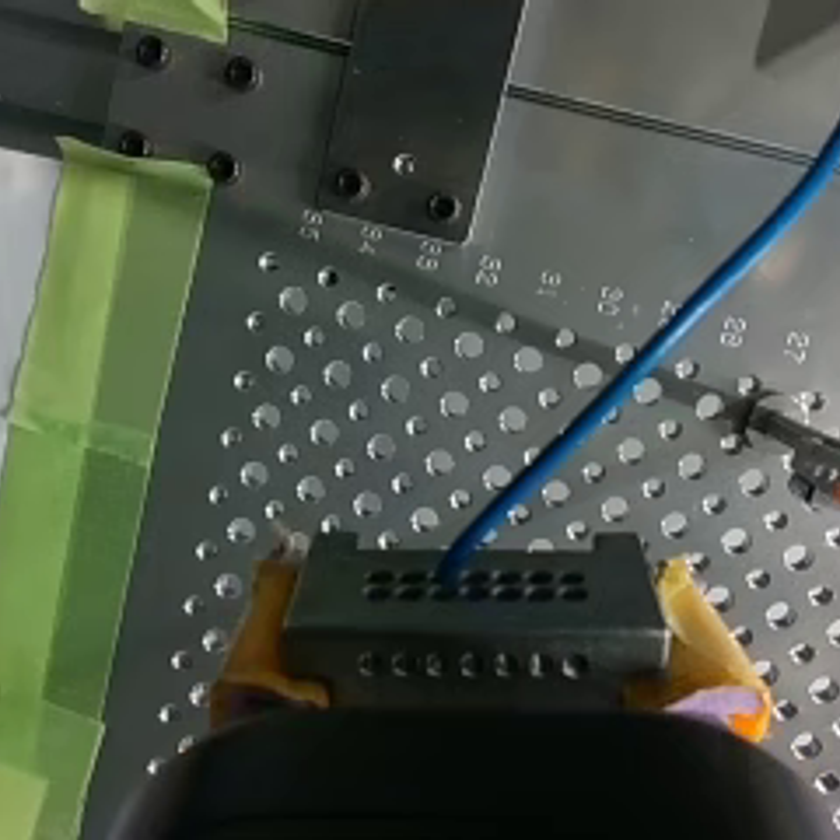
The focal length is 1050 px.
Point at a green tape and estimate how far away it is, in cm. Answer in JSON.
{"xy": [131, 201], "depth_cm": 34.5}
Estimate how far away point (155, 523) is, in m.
0.359
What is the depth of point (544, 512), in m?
0.346
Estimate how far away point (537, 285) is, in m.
0.337
